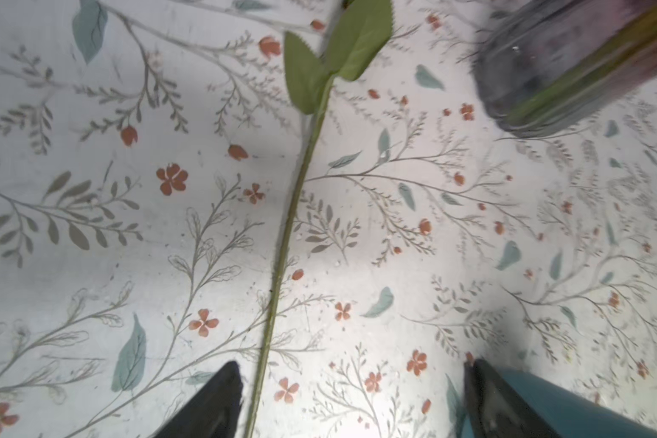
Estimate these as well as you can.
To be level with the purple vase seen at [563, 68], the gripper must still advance 15.8 centimetres.
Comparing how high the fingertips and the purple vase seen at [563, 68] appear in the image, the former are lower.
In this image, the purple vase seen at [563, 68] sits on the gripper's right.
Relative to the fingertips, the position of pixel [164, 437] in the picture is lower.
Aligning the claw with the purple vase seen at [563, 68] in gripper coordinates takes 14.7 centimetres right and 8.3 centimetres up.
